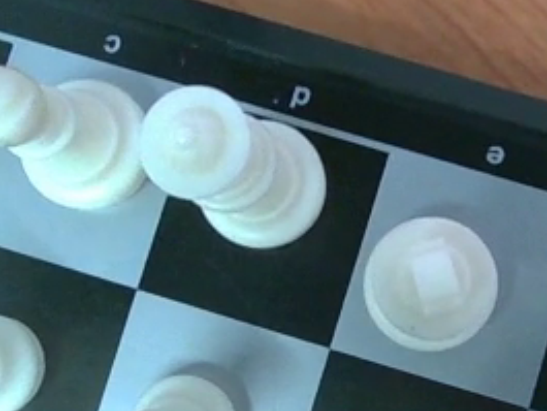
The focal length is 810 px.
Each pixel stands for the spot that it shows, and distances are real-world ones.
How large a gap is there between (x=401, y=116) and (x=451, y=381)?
0.042 meters

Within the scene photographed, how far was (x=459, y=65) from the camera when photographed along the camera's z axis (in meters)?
0.142

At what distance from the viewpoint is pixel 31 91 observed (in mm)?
106

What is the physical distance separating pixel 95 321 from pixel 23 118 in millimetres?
39

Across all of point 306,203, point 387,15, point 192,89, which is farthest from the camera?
point 387,15

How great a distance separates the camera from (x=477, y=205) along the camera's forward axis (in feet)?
0.399

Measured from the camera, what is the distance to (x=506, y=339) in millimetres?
118

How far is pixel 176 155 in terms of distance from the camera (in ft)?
0.297

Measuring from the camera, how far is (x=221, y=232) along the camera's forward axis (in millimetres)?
123

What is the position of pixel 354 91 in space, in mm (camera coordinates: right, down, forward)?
(13, -18, 128)

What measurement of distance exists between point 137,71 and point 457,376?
0.070 m

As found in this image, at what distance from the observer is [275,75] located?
0.429 ft

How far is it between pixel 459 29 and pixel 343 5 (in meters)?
0.021

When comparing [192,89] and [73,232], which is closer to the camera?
[192,89]

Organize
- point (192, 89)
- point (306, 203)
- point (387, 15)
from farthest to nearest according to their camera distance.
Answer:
point (387, 15) > point (306, 203) > point (192, 89)

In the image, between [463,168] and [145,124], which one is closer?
[145,124]

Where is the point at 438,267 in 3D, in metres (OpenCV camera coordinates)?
(0.022, 0.008, 0.105)

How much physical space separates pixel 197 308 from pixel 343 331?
0.023m

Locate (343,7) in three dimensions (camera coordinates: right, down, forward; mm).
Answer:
(13, -36, 148)

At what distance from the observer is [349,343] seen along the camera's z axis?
4.84 inches

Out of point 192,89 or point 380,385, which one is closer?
point 192,89

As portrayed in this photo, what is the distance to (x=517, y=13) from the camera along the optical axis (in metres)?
0.141

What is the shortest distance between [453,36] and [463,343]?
0.057 meters
